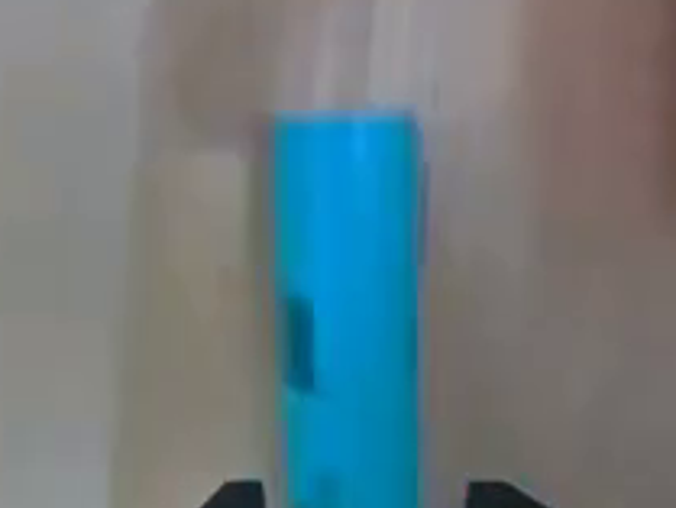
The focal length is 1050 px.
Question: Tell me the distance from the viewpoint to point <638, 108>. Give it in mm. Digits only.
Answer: 148

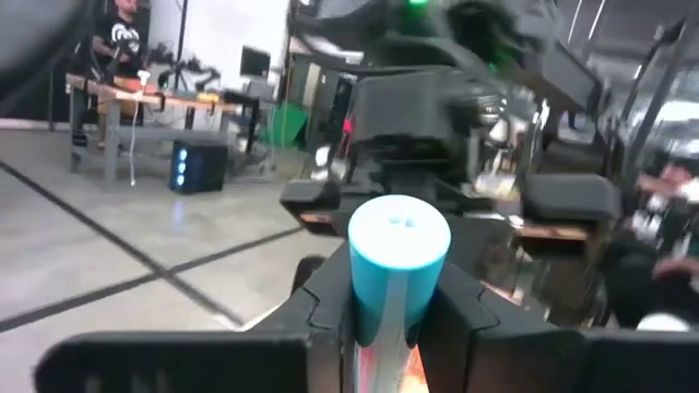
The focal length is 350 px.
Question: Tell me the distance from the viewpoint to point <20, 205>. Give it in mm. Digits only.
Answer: 2425

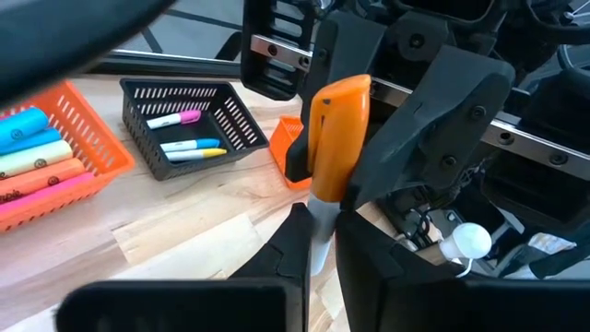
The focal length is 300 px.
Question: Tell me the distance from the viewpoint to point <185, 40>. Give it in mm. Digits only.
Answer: 2020

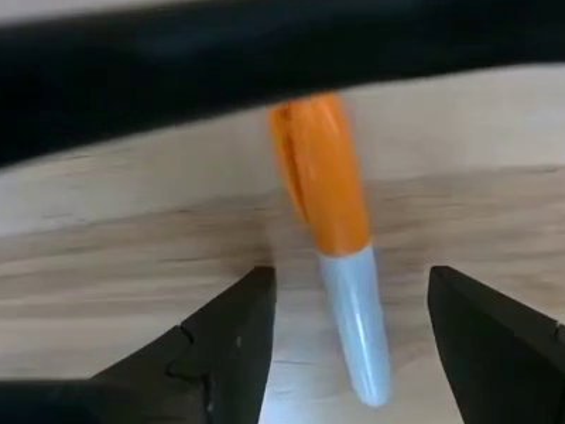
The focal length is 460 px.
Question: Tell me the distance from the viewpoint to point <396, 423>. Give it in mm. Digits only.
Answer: 130

